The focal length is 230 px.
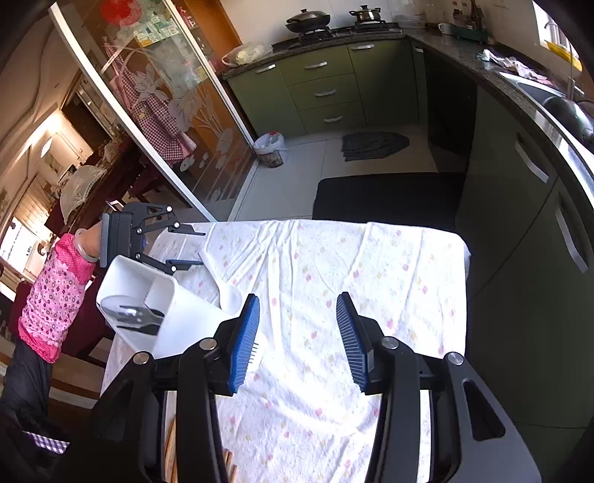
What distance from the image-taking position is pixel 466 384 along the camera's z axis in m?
0.049

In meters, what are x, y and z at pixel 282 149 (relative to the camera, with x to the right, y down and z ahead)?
(-0.090, -0.714, 1.613)

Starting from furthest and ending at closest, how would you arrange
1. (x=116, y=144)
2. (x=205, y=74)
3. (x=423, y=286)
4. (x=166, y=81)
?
1. (x=116, y=144)
2. (x=205, y=74)
3. (x=166, y=81)
4. (x=423, y=286)

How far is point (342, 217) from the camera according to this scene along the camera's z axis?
1223mm

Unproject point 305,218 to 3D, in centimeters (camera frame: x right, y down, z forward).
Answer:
(6.1, -15.5, 131.8)

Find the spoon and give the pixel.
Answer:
(226,293)

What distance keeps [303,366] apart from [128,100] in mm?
1209

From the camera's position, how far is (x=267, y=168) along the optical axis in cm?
172.3

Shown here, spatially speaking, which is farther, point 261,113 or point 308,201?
point 261,113

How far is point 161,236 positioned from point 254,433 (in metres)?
0.452

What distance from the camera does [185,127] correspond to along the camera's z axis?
1060 millimetres

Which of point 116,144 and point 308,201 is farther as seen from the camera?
point 116,144

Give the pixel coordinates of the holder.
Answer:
(163, 312)

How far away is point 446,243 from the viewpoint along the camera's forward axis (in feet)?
0.800

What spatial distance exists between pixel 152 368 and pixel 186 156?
1.282 m

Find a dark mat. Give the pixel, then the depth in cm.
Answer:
[386,196], 118.9 cm

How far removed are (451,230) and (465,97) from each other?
0.644 m

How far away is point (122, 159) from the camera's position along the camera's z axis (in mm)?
1462

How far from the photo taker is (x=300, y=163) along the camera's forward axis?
1.626m

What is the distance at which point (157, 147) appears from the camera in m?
0.951
